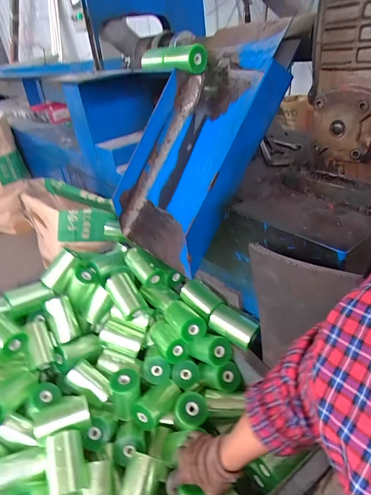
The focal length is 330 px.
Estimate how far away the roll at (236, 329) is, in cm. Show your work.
Edges: (212, 312), (253, 339)
Actual span ≈ 11.7 cm
Span in the image = sqrt((253 - 212)^2 + (339 - 312)^2) = 49 px
Distance = focal length * actual span / span in the image = 330 * 11.7 / 49 = 78.8 cm
